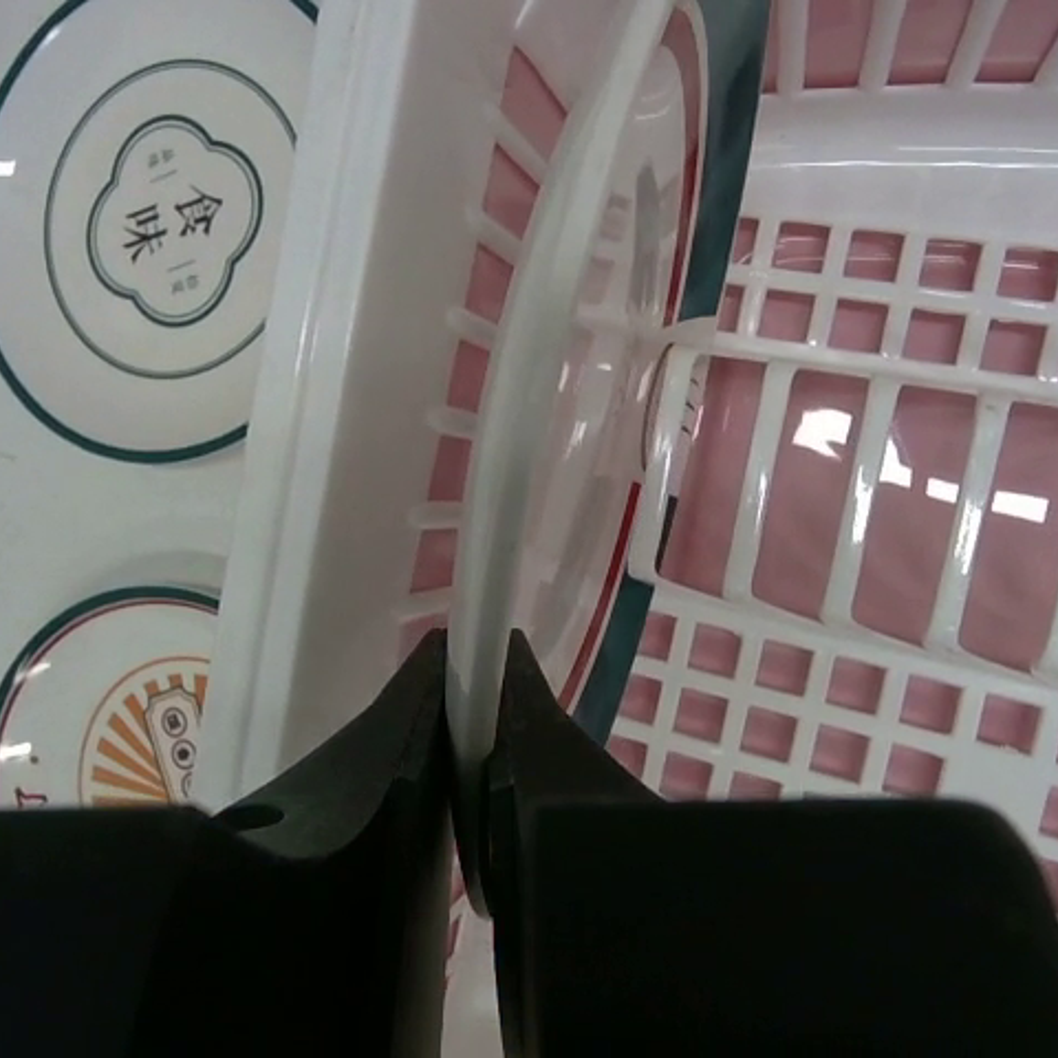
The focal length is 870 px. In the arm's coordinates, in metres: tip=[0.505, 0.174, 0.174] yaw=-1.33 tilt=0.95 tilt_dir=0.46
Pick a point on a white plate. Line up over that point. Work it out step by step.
White plate: pixel (135, 153)
Spot straight below the gripper: (615, 612)
Offset right in the picture ≈ -0.180 m
Offset up in the picture ≈ 0.173 m
Picture right, in the arm's axes = (cos(yaw), sin(yaw)) = (cos(-1.33), sin(-1.33)) = (0.238, -0.971)
Picture up, in the arm's axes = (-sin(yaw), cos(yaw)) = (0.971, 0.238)
Move = offset right × picture right + offset up × picture up = -0.180 × (0.238, -0.971) + 0.173 × (0.971, 0.238) = (0.125, 0.216) m
New position = tip + move = (0.505, 0.174) + (0.125, 0.216) = (0.630, 0.390) m
Distance to move = √(0.125² + 0.216²) = 0.250 m
Lined up before moving (within 0.02 m)? 0.250 ≥ 0.02, so no
